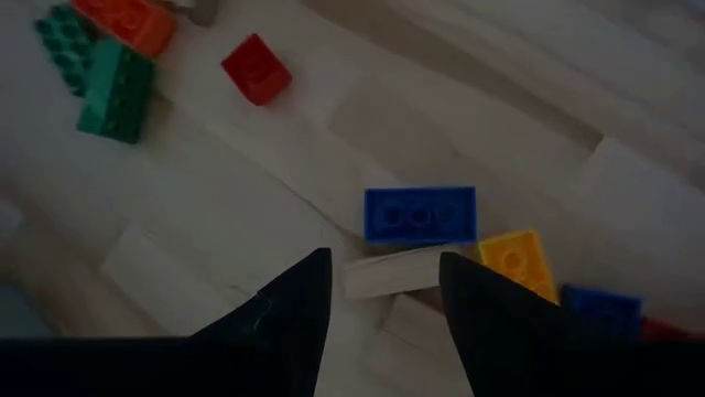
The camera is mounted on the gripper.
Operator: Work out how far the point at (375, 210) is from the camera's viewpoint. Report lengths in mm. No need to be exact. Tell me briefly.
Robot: 219 mm, roughly.
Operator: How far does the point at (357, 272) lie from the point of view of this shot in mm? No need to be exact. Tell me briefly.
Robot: Estimated at 225 mm.
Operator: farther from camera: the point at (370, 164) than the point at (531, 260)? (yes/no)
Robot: Yes
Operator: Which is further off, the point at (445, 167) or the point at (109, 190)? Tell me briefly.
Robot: Looks like the point at (109, 190).
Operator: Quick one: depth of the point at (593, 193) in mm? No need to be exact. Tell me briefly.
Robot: About 216 mm.
